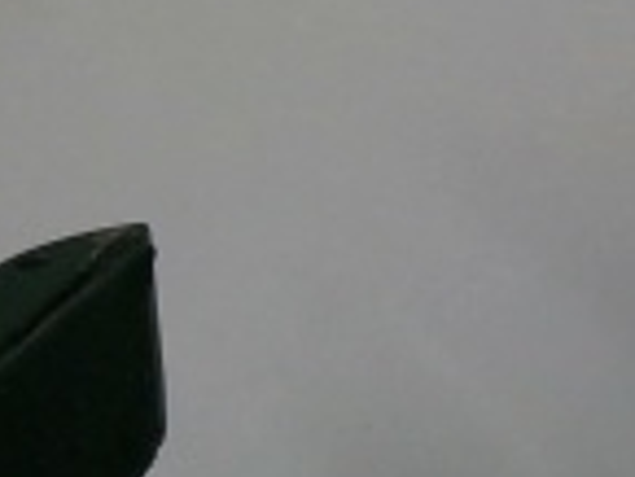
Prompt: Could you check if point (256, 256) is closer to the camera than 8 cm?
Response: no

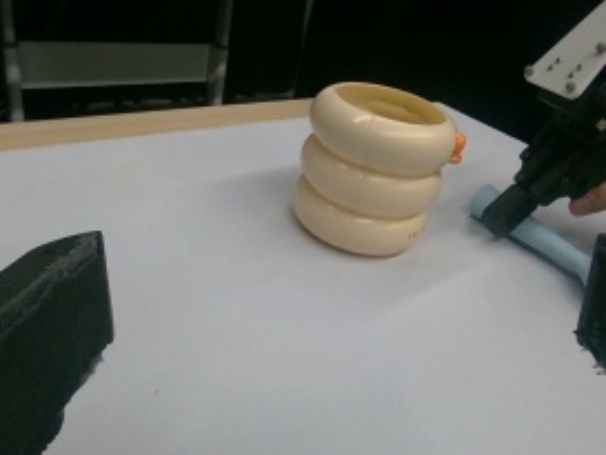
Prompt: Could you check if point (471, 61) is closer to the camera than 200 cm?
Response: yes

